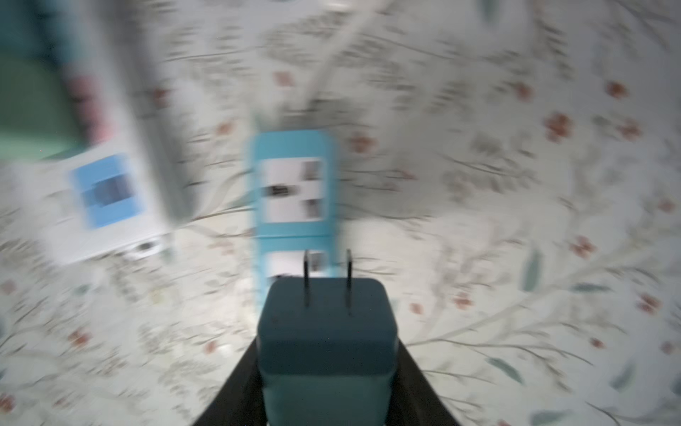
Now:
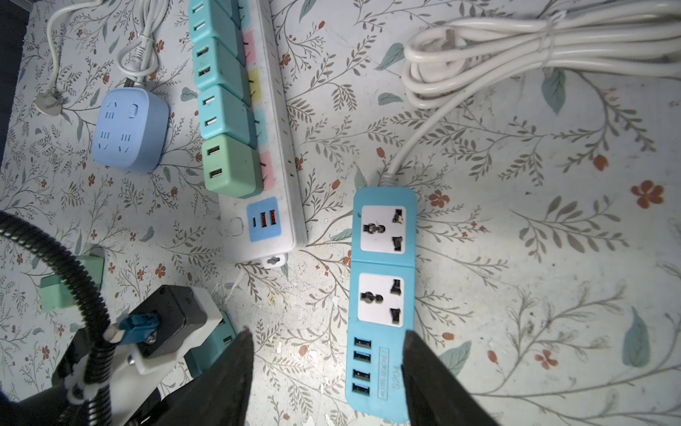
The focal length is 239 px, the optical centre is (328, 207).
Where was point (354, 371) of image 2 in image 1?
hidden
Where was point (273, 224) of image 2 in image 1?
[128, 197]
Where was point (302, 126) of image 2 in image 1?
[152, 33]
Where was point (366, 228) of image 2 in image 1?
[273, 190]
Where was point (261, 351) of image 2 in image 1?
[153, 361]
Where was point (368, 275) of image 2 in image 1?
[279, 253]
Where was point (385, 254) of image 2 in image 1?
[299, 224]
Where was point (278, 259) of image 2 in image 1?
[151, 244]
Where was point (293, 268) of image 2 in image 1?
[180, 251]
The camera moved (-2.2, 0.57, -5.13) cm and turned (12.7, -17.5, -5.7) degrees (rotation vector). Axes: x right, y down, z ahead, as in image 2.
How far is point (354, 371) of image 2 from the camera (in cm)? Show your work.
Match in image 1: hidden, so can't triangulate
Depth by eye ≈ 18.4 cm
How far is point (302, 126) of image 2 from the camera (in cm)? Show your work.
Match in image 1: (152, 33)
Lens distortion: small, but non-square pixels can throw off triangulation
Depth by eye ≈ 25.2 cm
